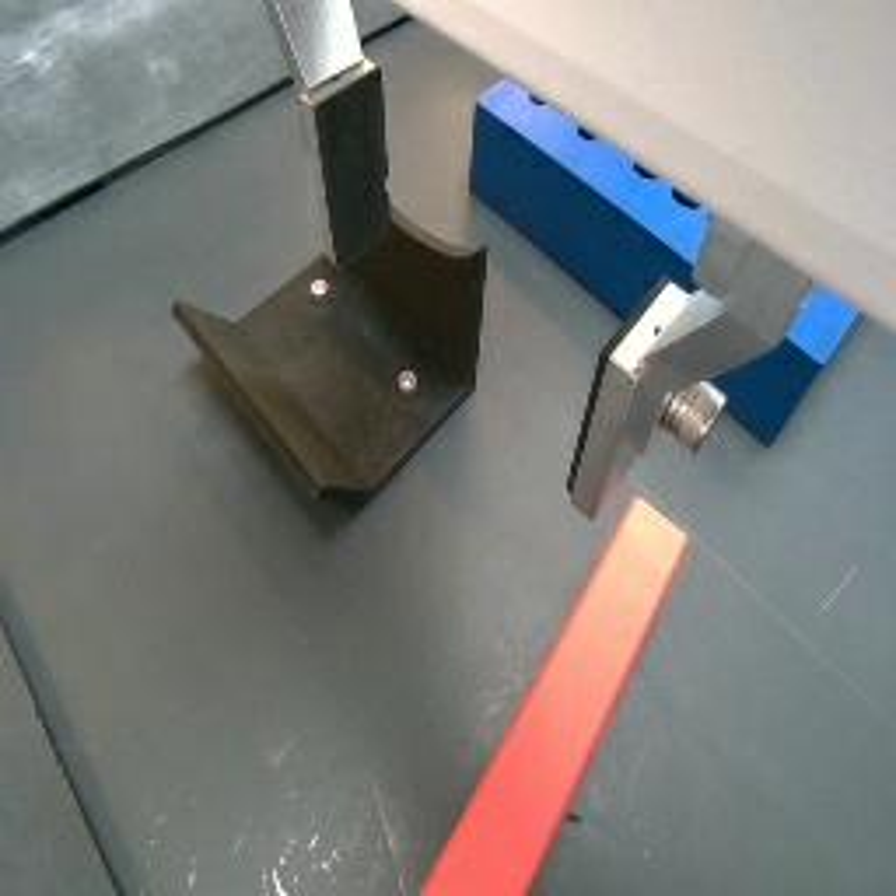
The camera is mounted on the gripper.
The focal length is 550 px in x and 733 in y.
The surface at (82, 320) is 0.0 centimeters above the work surface.
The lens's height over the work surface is 23.3 centimeters.
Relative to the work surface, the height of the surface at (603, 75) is 19.8 centimeters.
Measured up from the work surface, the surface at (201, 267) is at 0.0 centimeters.
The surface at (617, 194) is 5.0 centimeters above the work surface.
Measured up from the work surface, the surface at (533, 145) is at 4.9 centimeters.
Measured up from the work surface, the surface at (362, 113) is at 14.7 centimeters.
